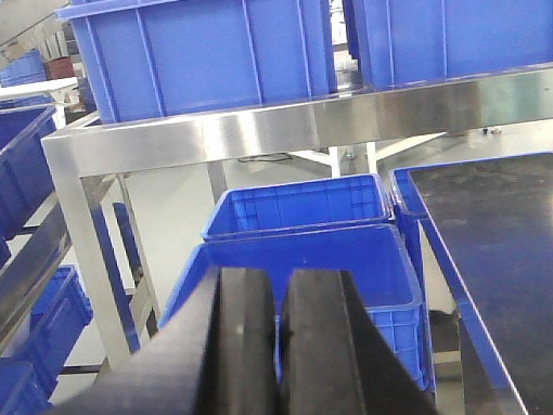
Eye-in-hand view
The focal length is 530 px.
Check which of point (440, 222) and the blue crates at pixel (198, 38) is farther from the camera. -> blue crates at pixel (198, 38)
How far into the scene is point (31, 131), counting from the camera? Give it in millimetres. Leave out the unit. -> 1203
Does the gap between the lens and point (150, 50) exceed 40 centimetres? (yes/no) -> Yes
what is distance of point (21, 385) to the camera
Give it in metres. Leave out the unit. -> 1.114
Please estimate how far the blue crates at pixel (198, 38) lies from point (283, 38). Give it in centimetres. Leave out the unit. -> 10.7
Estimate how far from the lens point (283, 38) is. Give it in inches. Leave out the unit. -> 26.1
